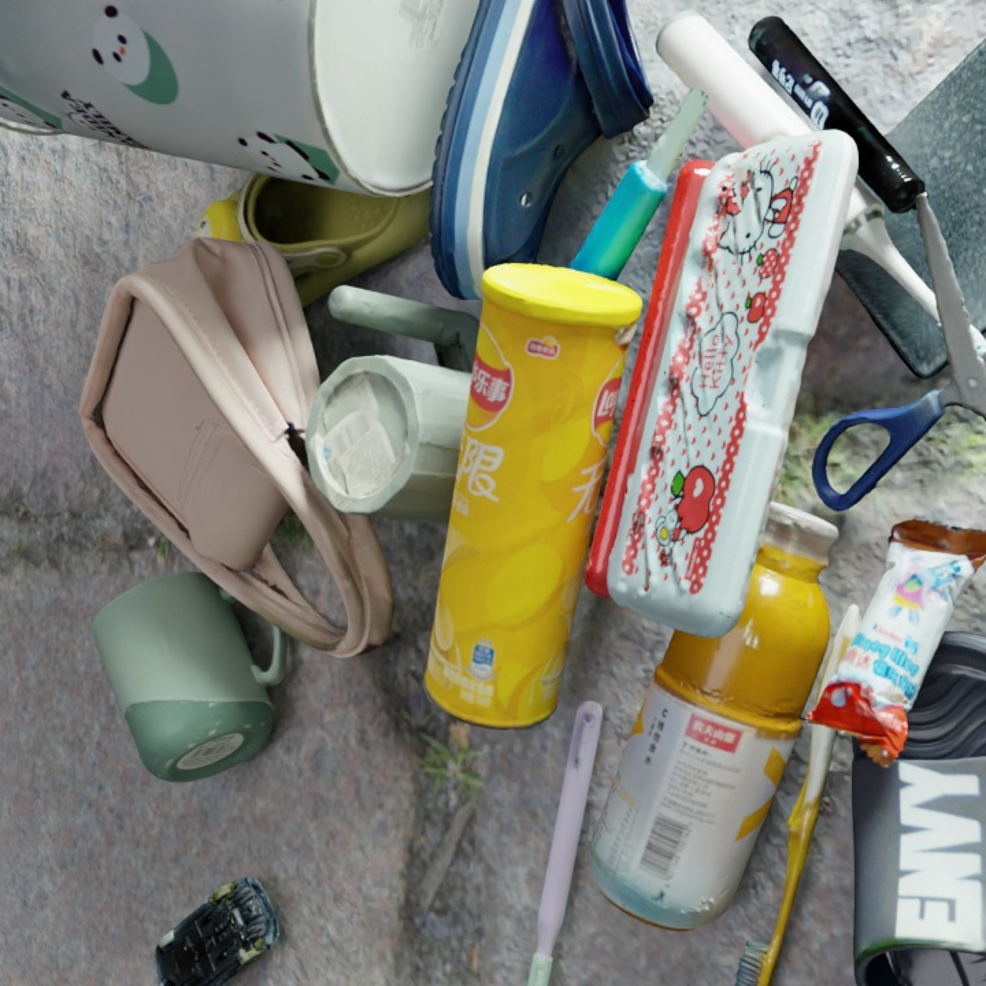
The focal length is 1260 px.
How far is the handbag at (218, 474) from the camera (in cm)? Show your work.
Opposite edges: (194, 239), (334, 656)
Real size across the line of sight ≈ 25.0 cm
Size in pixels = √((334 - 194)² + (656 - 239)²) = 440 px
Distance from the camera = focal length × real size / size in pixels = 1260 × 25.0 / 440 = 71.6 cm
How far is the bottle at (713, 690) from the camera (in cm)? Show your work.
Opposite edges: (799, 508), (640, 919)
Real size across the line of sight ≈ 19.4 cm
Size in pixels = √((799 - 640)² + (919 - 508)²) = 441 px
Distance from the camera = focal length × real size / size in pixels = 1260 × 19.4 / 441 = 55.4 cm
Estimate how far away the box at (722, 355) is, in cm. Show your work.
Opposite edges: (779, 137), (658, 623)
Real size across the line of sight ≈ 21.4 cm
Size in pixels = √((779 - 658)² + (623 - 137)²) = 501 px
Distance from the camera = focal length × real size / size in pixels = 1260 × 21.4 / 501 = 53.8 cm
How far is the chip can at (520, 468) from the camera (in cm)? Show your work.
Opposite edges: (564, 268), (499, 729)
Real size across the line of sight ≈ 22.0 cm
Size in pixels = √((564 - 499)² + (729 - 268)²) = 466 px
Distance from the camera = focal length × real size / size in pixels = 1260 × 22.0 / 466 = 59.5 cm
